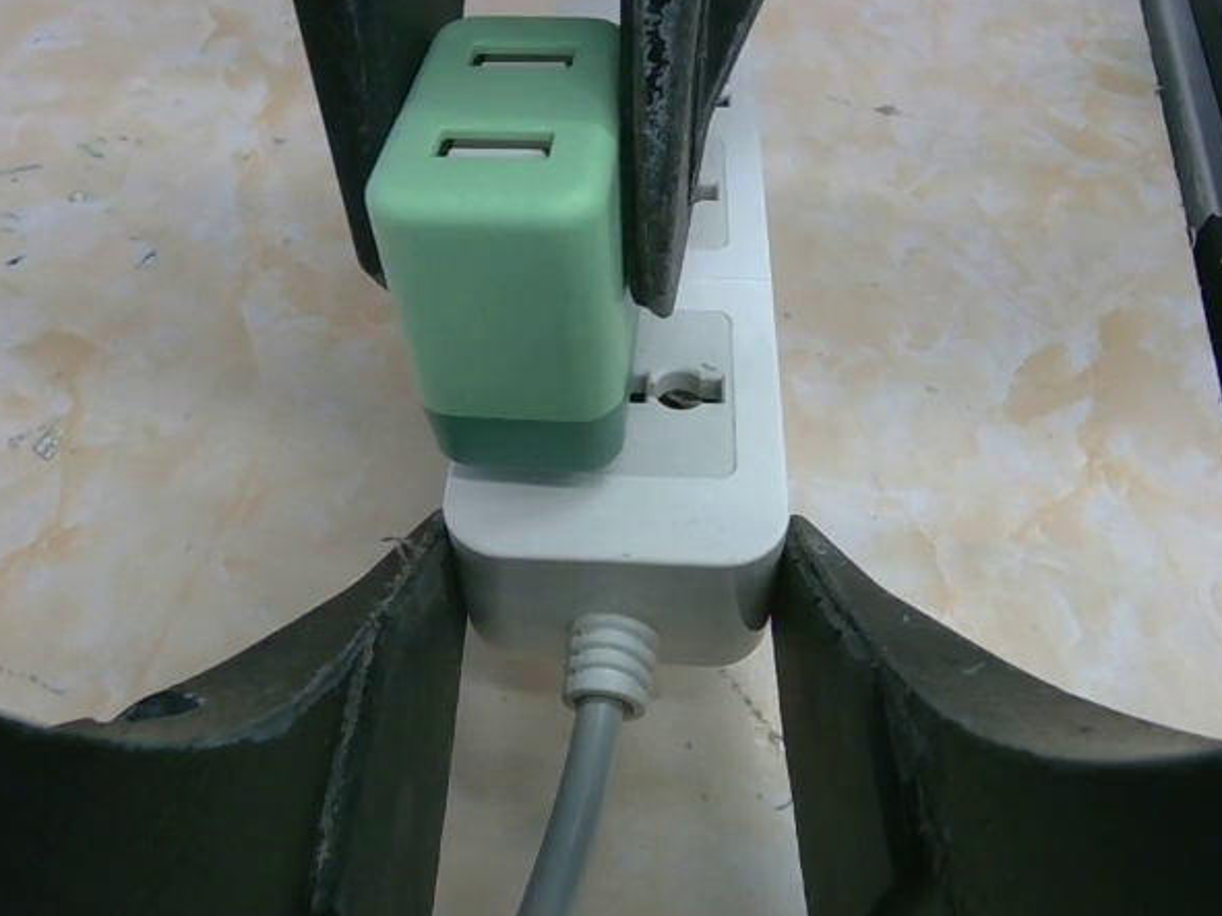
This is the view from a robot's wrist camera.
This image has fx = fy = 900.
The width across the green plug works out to 25 mm.
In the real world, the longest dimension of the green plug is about 56 mm.
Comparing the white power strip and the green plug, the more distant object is the white power strip.
